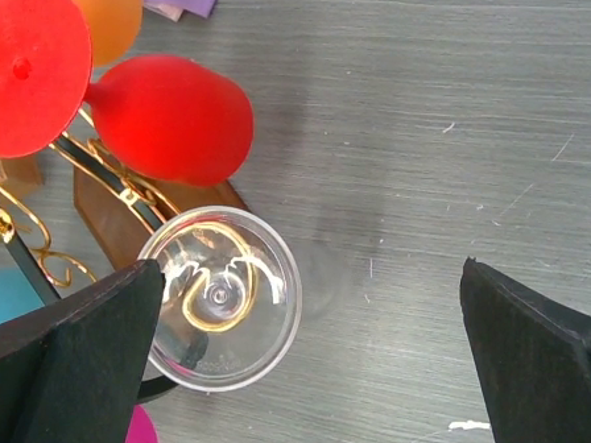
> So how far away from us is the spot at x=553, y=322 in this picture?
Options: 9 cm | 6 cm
9 cm
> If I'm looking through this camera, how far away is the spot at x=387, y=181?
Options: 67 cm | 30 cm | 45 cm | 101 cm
45 cm
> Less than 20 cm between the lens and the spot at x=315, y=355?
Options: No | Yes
No
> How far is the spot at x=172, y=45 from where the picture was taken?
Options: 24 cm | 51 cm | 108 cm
51 cm
